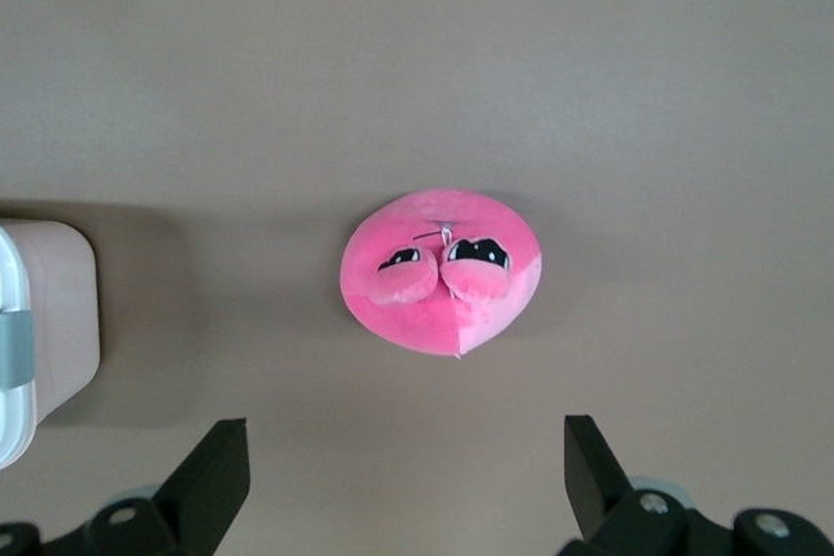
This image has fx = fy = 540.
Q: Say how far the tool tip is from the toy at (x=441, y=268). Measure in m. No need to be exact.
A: 0.25
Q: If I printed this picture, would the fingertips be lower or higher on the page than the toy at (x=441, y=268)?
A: lower
